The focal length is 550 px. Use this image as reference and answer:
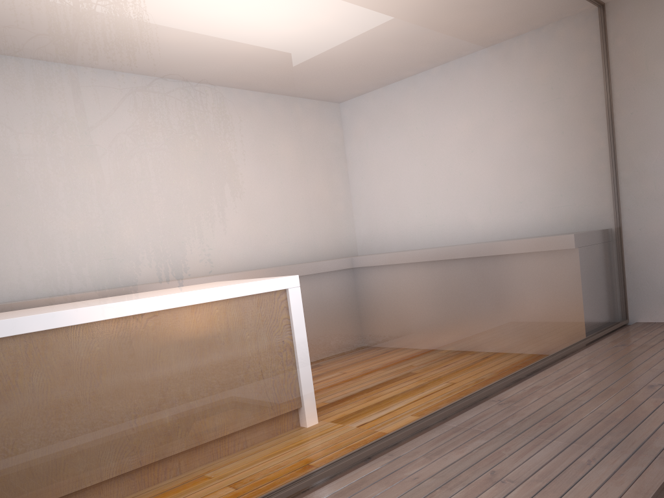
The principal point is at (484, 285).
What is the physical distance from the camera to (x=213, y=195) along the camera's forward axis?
5.74 ft

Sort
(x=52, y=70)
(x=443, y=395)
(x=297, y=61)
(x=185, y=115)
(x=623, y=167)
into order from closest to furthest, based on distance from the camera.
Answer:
(x=52, y=70)
(x=185, y=115)
(x=297, y=61)
(x=443, y=395)
(x=623, y=167)

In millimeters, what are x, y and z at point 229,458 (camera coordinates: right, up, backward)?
(-824, -561, -1774)

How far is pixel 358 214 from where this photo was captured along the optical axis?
2220 millimetres

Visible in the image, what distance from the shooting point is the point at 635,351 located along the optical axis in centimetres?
339

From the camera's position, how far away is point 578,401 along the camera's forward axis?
258cm

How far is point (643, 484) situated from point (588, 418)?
2.07 ft

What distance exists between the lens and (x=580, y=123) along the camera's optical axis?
12.4 feet

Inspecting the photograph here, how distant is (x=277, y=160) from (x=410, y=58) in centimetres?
89

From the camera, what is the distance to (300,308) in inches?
78.6

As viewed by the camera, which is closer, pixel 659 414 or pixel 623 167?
pixel 659 414

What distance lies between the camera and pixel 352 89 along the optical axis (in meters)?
2.21

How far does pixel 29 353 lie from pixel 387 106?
5.04ft

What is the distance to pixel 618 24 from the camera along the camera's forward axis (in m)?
4.09

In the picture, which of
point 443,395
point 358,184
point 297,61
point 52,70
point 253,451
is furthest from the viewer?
point 443,395

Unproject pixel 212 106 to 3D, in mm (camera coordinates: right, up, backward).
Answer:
(-891, 579, -1756)

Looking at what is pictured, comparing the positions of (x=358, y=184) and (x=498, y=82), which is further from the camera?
(x=498, y=82)

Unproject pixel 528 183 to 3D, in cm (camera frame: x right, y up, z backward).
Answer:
(24, 61, -324)

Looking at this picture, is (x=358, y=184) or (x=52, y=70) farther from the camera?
(x=358, y=184)

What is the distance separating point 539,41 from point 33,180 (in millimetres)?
2773

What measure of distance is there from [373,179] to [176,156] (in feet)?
2.58

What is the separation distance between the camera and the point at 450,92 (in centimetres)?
270

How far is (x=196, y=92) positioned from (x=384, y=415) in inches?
55.0
